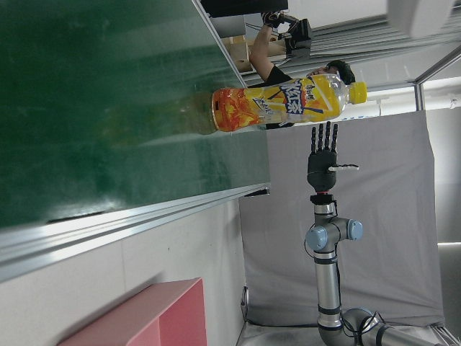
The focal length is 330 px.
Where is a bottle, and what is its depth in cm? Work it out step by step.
Location: (318, 97)
Edges: (287, 82), (292, 121)
Apparent size = √((292 − 287)² + (121 − 82)²) = 39 px
Physical size ≈ 5.8 cm
Distance from the camera = focal length × physical size ÷ apparent size = 330 × 5.8 ÷ 39 = 49.1 cm
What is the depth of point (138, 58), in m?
0.256
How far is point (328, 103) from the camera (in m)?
0.480
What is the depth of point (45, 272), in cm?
42.1
